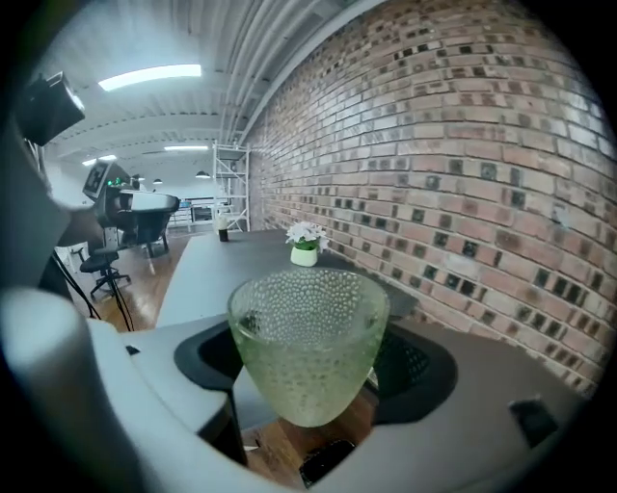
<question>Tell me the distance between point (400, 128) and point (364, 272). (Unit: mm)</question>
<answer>634</answer>
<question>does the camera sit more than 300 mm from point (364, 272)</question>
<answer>Yes.</answer>
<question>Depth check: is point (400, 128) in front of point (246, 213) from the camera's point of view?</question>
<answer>Yes.</answer>
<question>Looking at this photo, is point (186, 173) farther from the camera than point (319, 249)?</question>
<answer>Yes.</answer>
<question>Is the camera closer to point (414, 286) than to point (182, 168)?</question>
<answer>Yes.</answer>
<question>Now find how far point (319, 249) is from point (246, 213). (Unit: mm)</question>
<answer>2478</answer>
